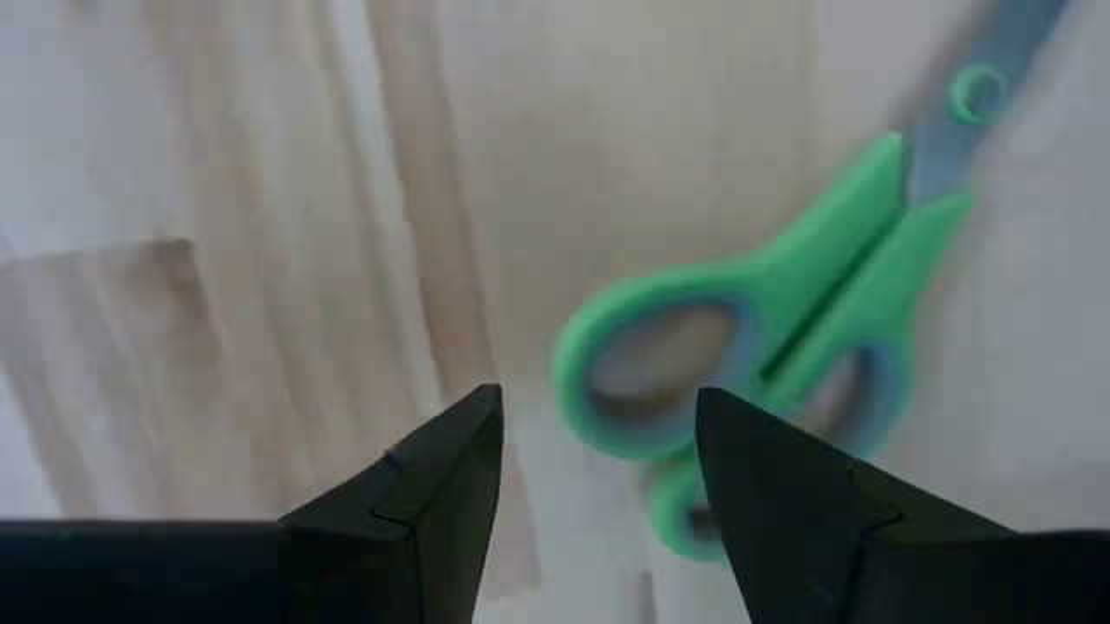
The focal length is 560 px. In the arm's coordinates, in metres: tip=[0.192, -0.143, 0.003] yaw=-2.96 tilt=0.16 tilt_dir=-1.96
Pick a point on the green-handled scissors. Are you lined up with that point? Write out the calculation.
Green-handled scissors: at (746, 354)
Where the gripper would land: (595, 380)
Gap right in the picture ~ 0.035 m
Gap up in the picture ~ 0.005 m
Picture right, in the arm's axes = (cos(yaw), sin(yaw)) = (cos(-2.96), sin(-2.96)) = (-0.984, -0.181)
Picture up, in the arm's axes = (-sin(yaw), cos(yaw)) = (0.181, -0.984)
Move = gap right * picture right + gap up * picture up = 0.035 * (-0.984, -0.181) + 0.005 * (0.181, -0.984) = (-0.034, -0.011) m
New position = tip + move = (0.192, -0.143) + (-0.034, -0.011) = (0.158, -0.154) m
Distance to move = sqrt((-0.034)**2 + (-0.011)**2) = 0.036 m
Lined up (within 0.02 m)? 0.036 >= 0.02, so no
